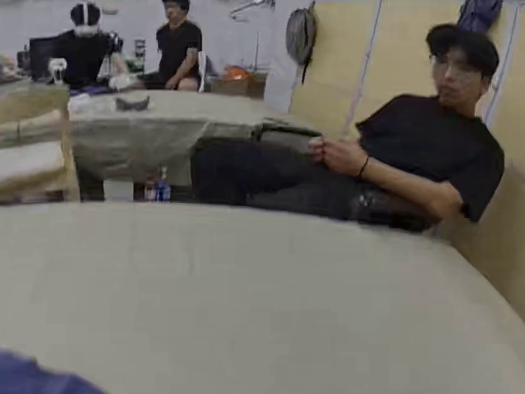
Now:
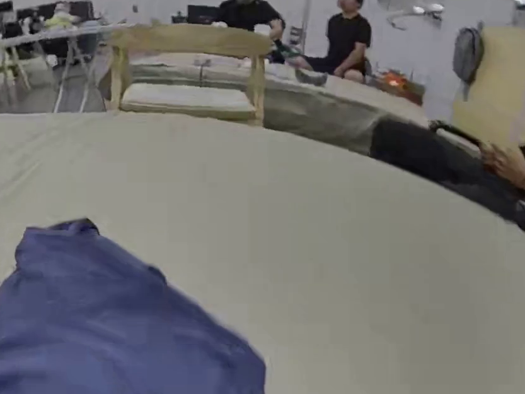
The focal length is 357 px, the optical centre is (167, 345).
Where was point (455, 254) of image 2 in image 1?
[256, 317]
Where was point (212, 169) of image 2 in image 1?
out of view
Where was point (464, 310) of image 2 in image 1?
out of view
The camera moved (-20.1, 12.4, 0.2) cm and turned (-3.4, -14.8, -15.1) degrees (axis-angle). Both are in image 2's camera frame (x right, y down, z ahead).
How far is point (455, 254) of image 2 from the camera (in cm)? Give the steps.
Same point in image 1: (256, 317)
Lens distortion: too large to triangulate
Estimated depth ≈ 42.6 cm
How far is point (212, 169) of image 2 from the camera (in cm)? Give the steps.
Same point in image 1: out of view, so can't triangulate
Estimated depth ≈ 52.6 cm
